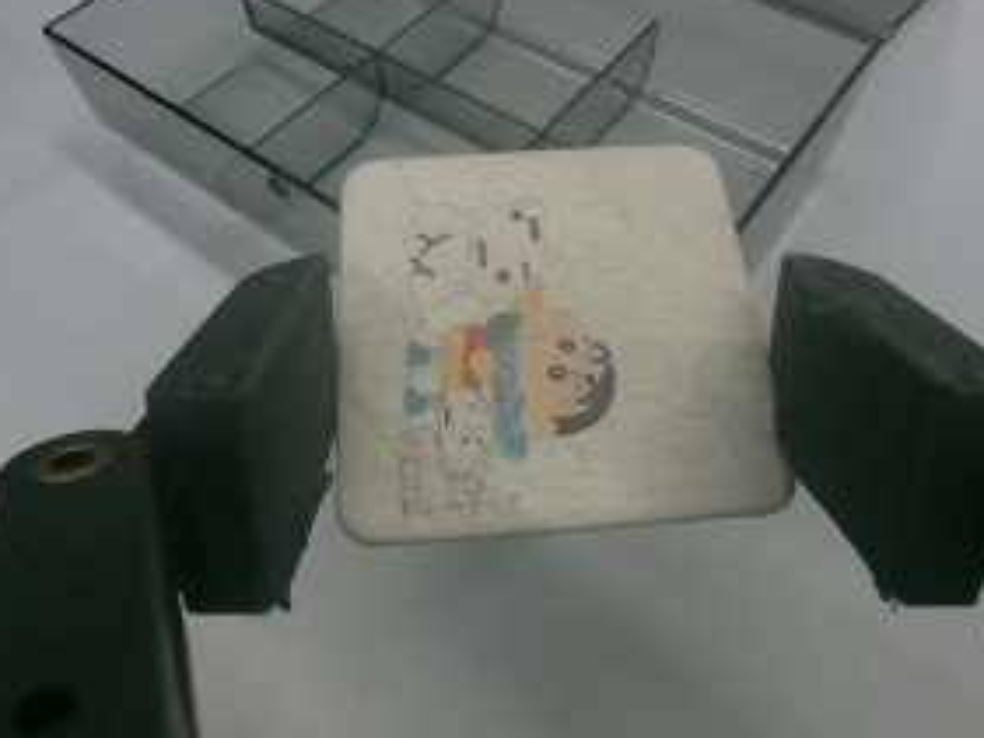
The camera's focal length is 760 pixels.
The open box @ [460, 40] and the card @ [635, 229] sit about 0.176 m from each other.
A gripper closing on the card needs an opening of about 0.051 m.
